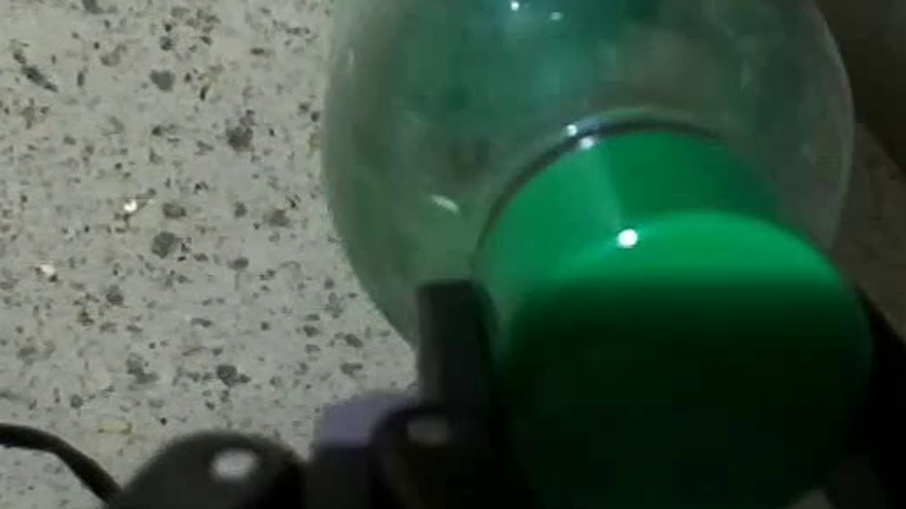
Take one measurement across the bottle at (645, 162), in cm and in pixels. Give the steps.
Physical size ≈ 7.9 cm
Endpoints: (326, 184), (851, 149)
Apparent size = √((851 - 326)² + (184 - 149)²) = 526 px
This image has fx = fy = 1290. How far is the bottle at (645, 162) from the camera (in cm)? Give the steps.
Distance from the camera = focal length × physical size / apparent size = 1290 × 7.9 / 526 = 19.4 cm
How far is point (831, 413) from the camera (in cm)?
14.2
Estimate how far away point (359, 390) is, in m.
0.46
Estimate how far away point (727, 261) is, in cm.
13.5
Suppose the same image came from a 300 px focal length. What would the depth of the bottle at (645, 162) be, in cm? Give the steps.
Distance from the camera = focal length × physical size / apparent size = 300 × 7.9 / 526 = 4.5 cm
